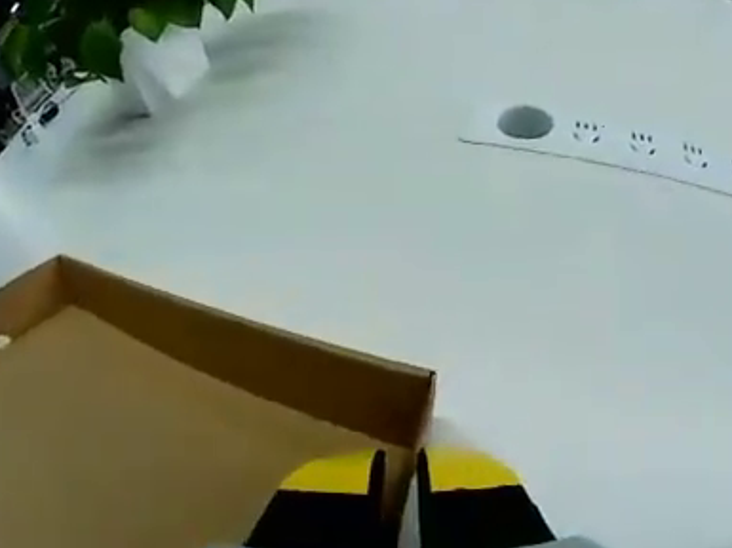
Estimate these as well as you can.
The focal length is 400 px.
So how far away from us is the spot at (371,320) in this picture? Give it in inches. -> about 9.0 inches
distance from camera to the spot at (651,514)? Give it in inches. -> about 5.0 inches
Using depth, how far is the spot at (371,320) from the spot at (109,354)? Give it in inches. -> about 6.9 inches
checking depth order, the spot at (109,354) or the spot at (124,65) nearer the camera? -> the spot at (109,354)
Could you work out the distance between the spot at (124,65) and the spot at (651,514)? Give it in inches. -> about 25.1 inches
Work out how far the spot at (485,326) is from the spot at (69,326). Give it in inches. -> about 11.7 inches
